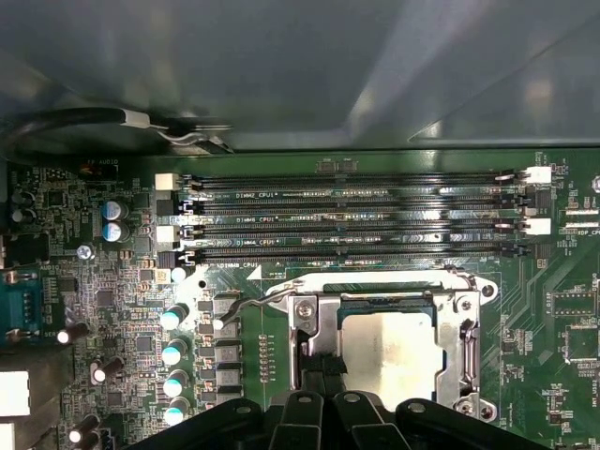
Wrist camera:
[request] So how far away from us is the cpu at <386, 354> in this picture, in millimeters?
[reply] Approximately 159 mm
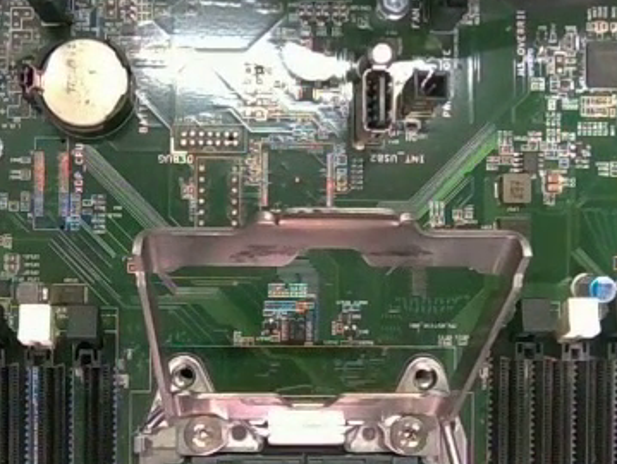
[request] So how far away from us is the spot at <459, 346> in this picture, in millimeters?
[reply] Approximately 161 mm
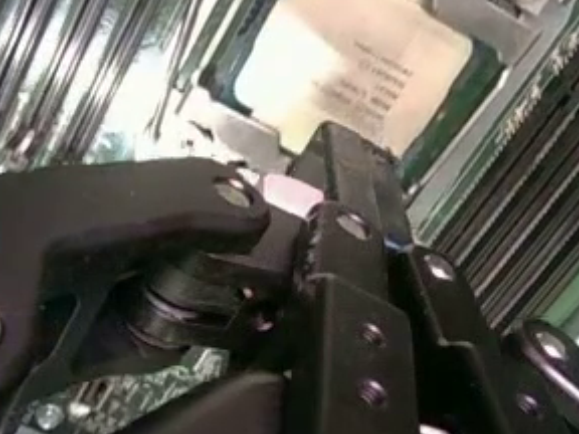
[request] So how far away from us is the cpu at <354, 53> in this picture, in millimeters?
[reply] Approximately 177 mm
